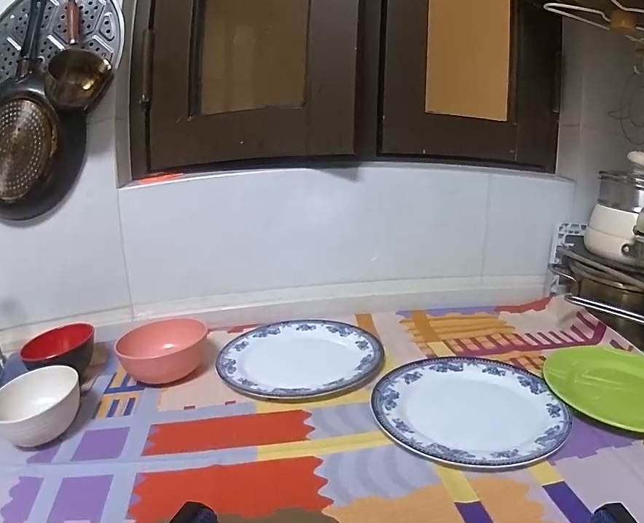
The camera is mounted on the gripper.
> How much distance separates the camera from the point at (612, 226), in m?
Maybe 0.583 m.
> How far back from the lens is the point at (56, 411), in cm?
I'd say 39.7 cm.
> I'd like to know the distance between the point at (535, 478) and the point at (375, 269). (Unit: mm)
Approximately 430 mm.
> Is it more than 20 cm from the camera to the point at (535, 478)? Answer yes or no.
yes
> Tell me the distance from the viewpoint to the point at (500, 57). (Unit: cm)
The point at (500, 57) sits about 72.0 cm away.
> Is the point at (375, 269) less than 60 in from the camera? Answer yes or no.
yes
